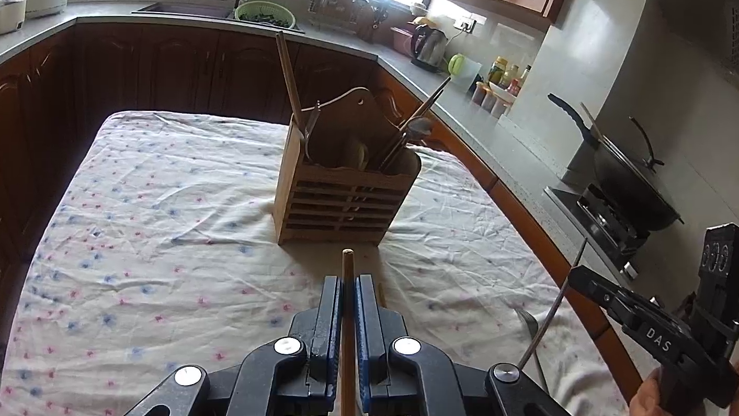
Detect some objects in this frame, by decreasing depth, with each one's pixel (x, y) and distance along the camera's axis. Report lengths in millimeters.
- electric kettle: [428, 45]; 1475 mm
- seasoning bottle: [495, 74]; 1320 mm
- gas stove: [614, 238]; 611 mm
- wooden utensil holder: [313, 202]; 359 mm

